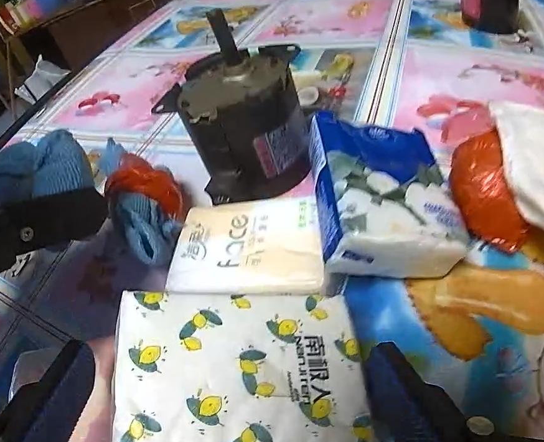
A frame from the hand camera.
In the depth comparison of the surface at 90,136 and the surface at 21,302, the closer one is the surface at 21,302.
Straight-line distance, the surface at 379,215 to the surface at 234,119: 0.074 m.
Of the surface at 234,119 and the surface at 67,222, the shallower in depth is the surface at 67,222.
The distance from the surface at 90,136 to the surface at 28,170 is 0.172 m.
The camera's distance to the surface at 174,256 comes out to 0.158 m.
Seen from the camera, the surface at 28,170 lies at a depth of 0.133 m.
